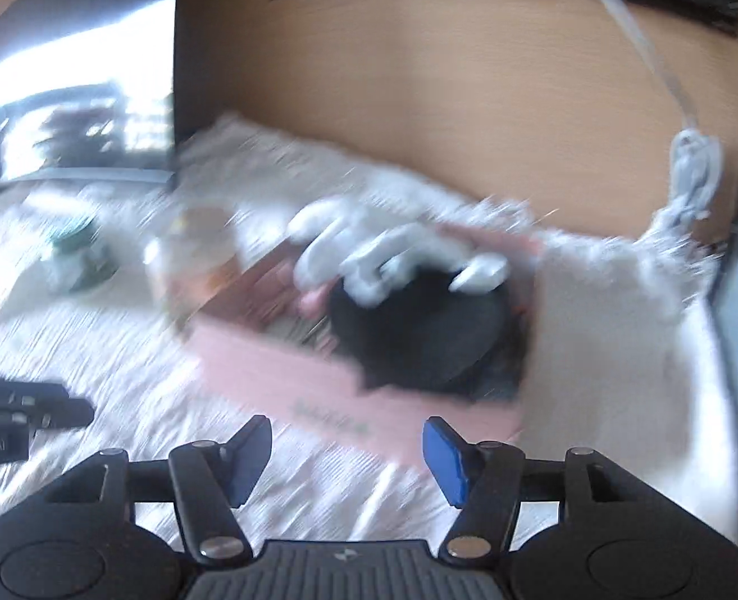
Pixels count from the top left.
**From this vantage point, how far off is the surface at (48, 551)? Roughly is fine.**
40 millimetres

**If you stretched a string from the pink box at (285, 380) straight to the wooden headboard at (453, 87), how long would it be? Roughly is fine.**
310 millimetres

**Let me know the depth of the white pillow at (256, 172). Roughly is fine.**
441 millimetres

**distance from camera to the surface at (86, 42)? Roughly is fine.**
389 millimetres

